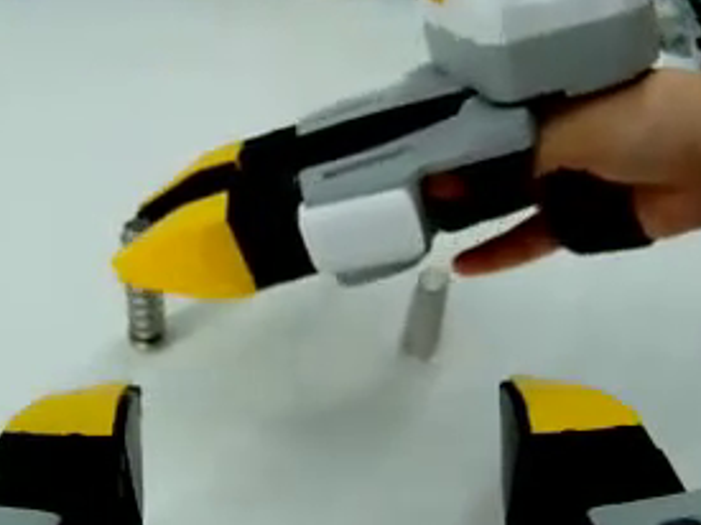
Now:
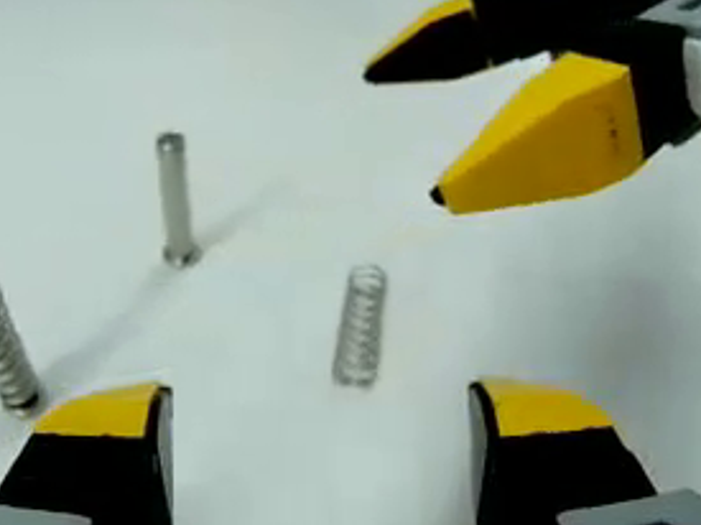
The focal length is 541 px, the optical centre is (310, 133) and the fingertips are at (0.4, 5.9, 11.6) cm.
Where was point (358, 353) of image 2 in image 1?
[423, 333]
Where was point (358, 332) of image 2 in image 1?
[423, 317]
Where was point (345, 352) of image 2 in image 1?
[412, 331]
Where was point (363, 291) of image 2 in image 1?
[428, 288]
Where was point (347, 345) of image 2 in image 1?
[414, 325]
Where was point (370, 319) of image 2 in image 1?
[435, 309]
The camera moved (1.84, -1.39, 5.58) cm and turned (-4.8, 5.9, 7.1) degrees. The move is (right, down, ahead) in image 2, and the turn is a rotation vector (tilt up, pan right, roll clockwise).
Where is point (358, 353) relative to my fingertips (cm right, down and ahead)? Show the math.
In image 1: (423, 333)
Lens distortion: noticeable, but triangulation still works here
With the camera's turn undone = (423, 333) rotated by (4.8, -5.9, -7.1) degrees = (384, 269)
Disparity in y = 269 - 353 = -84 px
Pixels from centre = 269 - 133 = 136 px
Depth = (focal length × move down - pixels from centre × move ahead) / disparity = (541 × (-1.39) - 136 × 5.58) / (-84) = (-751.99 - 758.88) / (-84) = -1510.87 / (-84) = 18.0 cm
Right of the camera ≈ 1.7 cm
Down from the camera ≈ 7.8 cm
From the fingertips = (right, down, depth) - fingertips = (1.7, 7.8, 18.0) - (0.4, 5.9, 11.6) = (1.3, 1.9, 6.4) cm
If I closed now, would that point be between the fingertips? no
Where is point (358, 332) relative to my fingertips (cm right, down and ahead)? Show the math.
In image 1: (423, 317)
Lens distortion: small
With the camera's turn undone = (423, 317) rotated by (4.8, -5.9, -7.1) degrees = (382, 254)
Disparity in y = 254 - 332 = -78 px
Pixels from centre = 254 - 133 = 121 px
Depth = (focal length × move down - pixels from centre × move ahead) / disparity = (541 × (-1.39) - 121 × 5.58) / (-78) = (-751.99 - 675.18) / (-78) = -1427.17 / (-78) = 18.3 cm
Right of the camera ≈ 1.7 cm
Down from the camera ≈ 7.1 cm
From the fingertips = (right, down, depth) - fingertips = (1.7, 7.1, 18.3) - (0.4, 5.9, 11.6) = (1.3, 1.2, 6.7) cm
If I closed now, would that point be between the fingertips? no
